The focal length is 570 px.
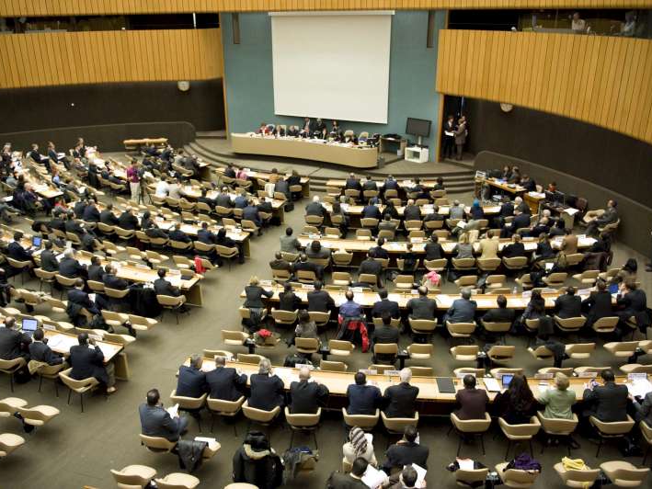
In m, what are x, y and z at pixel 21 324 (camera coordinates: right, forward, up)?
(-5.35, 9.92, -1.40)

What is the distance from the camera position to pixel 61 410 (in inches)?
364

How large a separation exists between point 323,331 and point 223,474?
4.04 metres

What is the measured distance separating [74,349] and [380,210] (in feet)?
30.7

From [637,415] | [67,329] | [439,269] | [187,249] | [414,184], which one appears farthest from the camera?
[414,184]

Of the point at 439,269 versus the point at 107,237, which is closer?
the point at 439,269

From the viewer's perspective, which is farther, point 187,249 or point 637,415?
point 187,249

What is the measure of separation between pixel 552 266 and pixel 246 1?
1594 cm

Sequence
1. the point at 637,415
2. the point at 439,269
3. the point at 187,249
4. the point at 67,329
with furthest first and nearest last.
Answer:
the point at 187,249, the point at 439,269, the point at 67,329, the point at 637,415

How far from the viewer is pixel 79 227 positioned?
14.8 m

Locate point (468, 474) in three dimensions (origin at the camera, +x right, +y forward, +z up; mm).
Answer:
(1738, 7059, -2812)

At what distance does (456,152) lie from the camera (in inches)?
874

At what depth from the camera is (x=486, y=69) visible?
18.8 meters

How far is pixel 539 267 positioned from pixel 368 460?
25.3 ft

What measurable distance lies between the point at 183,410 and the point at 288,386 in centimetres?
169

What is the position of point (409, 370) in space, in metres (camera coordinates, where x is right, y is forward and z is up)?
(1.15, 7.96, -1.75)

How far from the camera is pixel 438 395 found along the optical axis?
8278 millimetres

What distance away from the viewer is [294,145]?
73.1 ft

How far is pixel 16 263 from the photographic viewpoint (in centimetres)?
1278

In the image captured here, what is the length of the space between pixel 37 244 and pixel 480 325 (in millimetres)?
10240

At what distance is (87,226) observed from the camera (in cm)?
1541

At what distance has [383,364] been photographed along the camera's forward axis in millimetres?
10090
